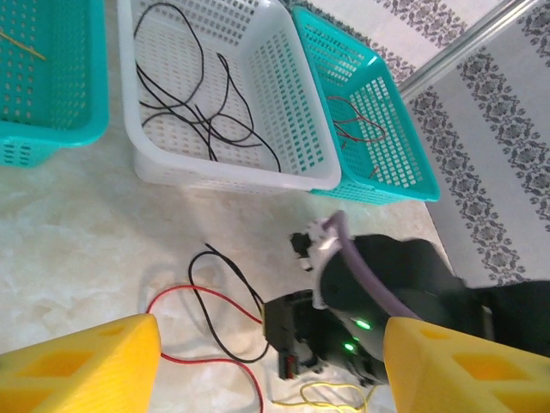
### Identify whether the end effector should move up or down in the wrist image to point at the teal basket at pixel x=54, y=98.
Up

### On which side, left or right, of the fingers is the teal basket at pixel x=54, y=98?
Left

### Compute the depth of the teal basket at pixel x=54, y=98 in camera coordinates. [cm]
About 34.0 centimetres

